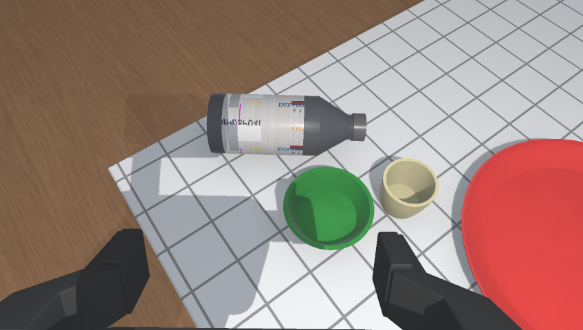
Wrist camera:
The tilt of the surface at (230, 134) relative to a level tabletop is 56°.
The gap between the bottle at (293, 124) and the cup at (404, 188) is 4.2 centimetres.
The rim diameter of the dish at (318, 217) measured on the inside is 8.1 centimetres.
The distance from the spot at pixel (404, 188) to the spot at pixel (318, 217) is 9.8 centimetres.
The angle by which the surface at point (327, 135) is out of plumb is 27°.
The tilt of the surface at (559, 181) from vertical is 90°.
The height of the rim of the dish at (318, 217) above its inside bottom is 2.4 centimetres.
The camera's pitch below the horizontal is 59°.
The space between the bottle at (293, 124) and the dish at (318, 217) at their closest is 1.6 centimetres.
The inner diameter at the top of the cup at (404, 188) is 4.7 centimetres.
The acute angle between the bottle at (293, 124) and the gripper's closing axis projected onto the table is 1°.
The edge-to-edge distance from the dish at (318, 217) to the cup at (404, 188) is 1.0 centimetres.
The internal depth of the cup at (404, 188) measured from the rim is 3.9 centimetres.
